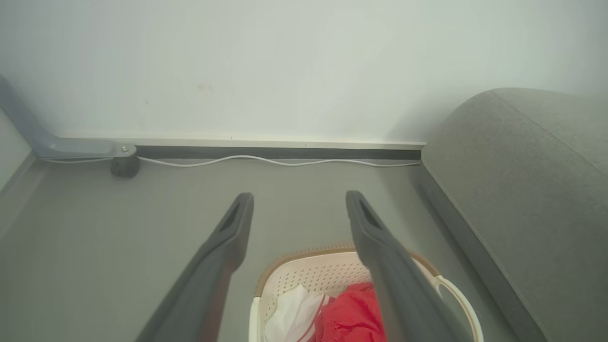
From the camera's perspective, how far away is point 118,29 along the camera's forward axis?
1.321ft

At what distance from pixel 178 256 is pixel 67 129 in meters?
0.424

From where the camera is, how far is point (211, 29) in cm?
43.3

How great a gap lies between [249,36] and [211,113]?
8.15 inches

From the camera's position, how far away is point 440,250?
1.923ft

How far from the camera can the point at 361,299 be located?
0.394 meters

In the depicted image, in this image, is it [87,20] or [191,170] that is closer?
[87,20]

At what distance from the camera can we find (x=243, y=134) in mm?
634

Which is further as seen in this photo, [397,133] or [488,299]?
[397,133]

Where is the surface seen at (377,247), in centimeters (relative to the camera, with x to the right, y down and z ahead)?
(2.4, 2.2, 7.5)

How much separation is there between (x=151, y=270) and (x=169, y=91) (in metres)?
0.381

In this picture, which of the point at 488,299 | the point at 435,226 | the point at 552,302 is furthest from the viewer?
the point at 435,226

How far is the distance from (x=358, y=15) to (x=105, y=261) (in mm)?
703

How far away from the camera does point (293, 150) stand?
700 mm

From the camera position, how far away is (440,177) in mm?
574

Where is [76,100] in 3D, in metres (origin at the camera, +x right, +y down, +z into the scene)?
(-0.505, -0.175, 0.481)

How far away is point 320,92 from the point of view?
1.902 ft

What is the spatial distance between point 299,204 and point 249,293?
246 millimetres

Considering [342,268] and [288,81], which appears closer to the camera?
[342,268]

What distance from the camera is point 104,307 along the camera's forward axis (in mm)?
384

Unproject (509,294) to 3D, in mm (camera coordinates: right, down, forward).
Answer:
(390, 220, 423)

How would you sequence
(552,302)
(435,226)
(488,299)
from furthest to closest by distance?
(435,226) > (488,299) > (552,302)

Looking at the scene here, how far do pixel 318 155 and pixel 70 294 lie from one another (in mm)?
647
